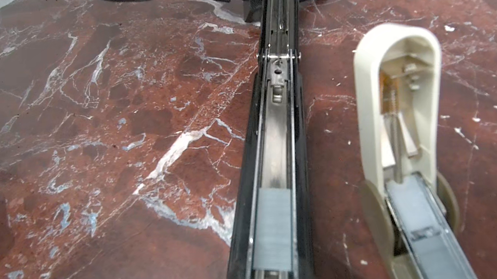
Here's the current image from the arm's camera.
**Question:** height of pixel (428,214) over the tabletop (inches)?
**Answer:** Roughly 0.8 inches

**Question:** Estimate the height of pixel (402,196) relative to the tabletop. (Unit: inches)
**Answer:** Roughly 0.9 inches

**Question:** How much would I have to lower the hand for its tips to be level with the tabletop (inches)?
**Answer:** Roughly 0.9 inches

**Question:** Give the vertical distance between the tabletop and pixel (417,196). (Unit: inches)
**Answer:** Roughly 0.9 inches

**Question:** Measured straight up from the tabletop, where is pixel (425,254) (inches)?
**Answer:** Roughly 0.8 inches

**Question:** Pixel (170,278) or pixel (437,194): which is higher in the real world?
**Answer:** Pixel (437,194)

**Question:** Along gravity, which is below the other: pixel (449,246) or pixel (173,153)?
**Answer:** Pixel (173,153)

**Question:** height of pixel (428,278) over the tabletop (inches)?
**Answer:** Roughly 0.7 inches

